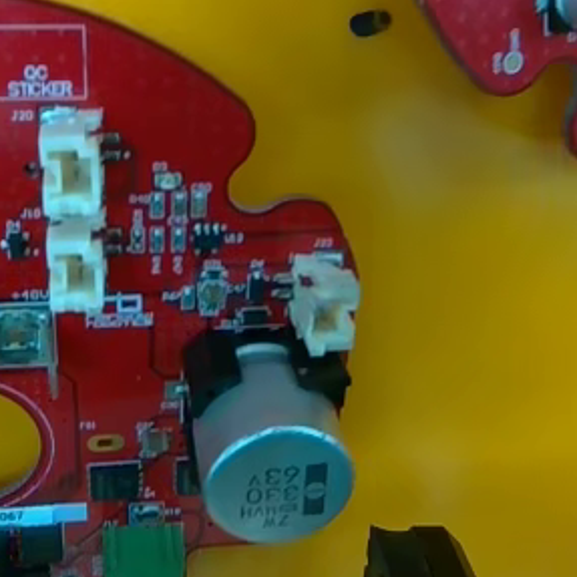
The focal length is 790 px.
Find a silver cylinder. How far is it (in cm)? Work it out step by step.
Position in the image: (264, 457)
Endpoints: (237, 350), (294, 537)
Size in the image = sqrt((294 - 237)**2 + (537 - 350)**2) = 195 px
Real size ~ 2.0 cm
Distance from the camera = focal length * real size / size in the image = 790 * 2.0 / 195 = 8.1 cm
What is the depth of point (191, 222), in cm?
8.7
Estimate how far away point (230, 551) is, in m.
0.111
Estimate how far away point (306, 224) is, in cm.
9.0
